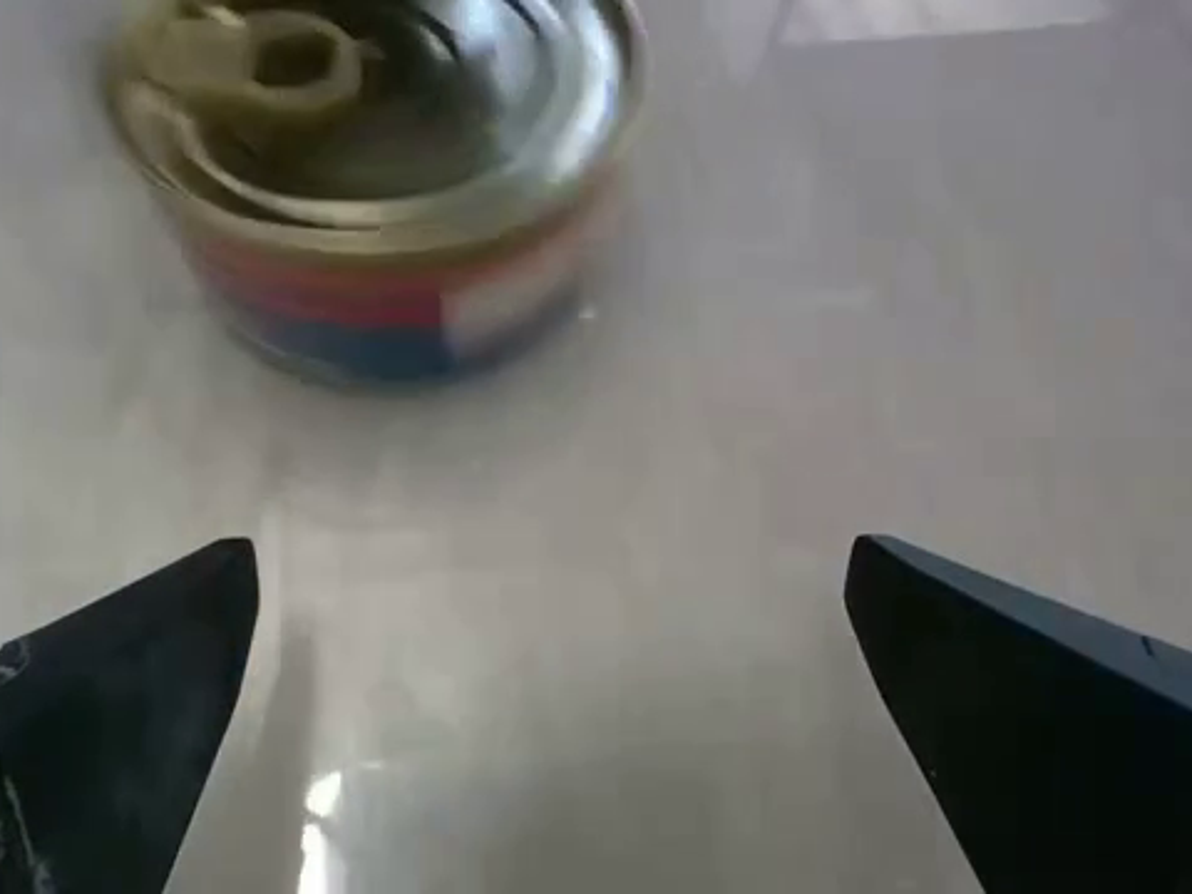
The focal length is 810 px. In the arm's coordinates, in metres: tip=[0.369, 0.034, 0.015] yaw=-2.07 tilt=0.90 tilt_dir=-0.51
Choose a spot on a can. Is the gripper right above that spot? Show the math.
Can: pixel (386, 214)
Spot straight below the gripper: (565, 627)
Gap right in the picture ≈ -0.027 m
Gap up in the picture ≈ 0.045 m
Picture right, in the arm's axes = (cos(yaw), sin(yaw)) = (cos(-2.07), sin(-2.07)) = (-0.479, -0.878)
Picture up, in the arm's axes = (-sin(yaw), cos(yaw)) = (0.878, -0.479)
Move = gap right × picture right + gap up × picture up = -0.027 × (-0.479, -0.878) + 0.045 × (0.878, -0.479) = (0.052, 0.002) m
Goal = tip + move = (0.369, 0.034) + (0.052, 0.002) = (0.421, 0.036) m
Length of the move = √(0.052² + 0.002²) = 0.052 m
Lined up (within 0.02 m)? 0.052 ≥ 0.02, so no
